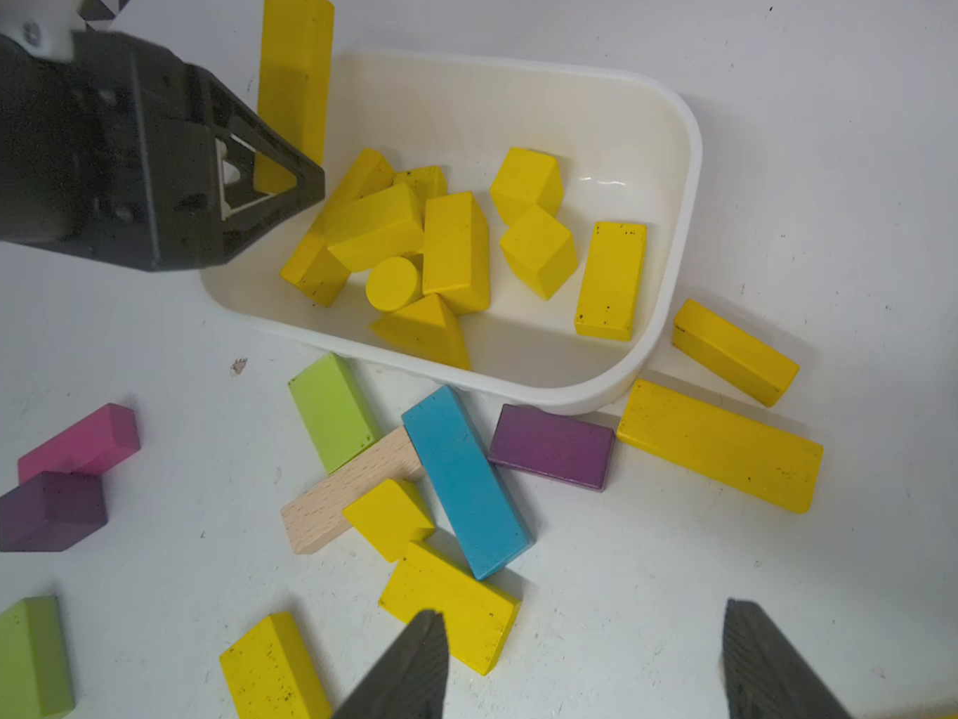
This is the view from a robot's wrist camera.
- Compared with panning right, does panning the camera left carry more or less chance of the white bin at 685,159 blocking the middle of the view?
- less
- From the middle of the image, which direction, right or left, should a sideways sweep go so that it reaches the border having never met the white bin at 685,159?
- left
